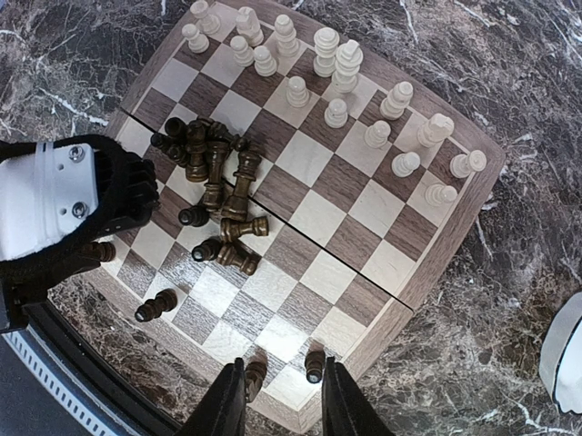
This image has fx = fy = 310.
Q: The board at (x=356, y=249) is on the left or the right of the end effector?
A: right
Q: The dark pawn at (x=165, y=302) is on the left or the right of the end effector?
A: left
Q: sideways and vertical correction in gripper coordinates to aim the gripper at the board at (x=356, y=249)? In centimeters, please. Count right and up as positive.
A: [5.0, -2.3]
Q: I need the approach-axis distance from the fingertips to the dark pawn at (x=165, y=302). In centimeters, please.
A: 10.5
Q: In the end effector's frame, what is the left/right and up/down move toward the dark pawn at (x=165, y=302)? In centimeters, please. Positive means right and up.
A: [-8.8, -6.1]
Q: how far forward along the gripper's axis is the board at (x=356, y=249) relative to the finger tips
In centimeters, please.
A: 11.9
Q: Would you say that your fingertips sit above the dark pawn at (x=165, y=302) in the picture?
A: no
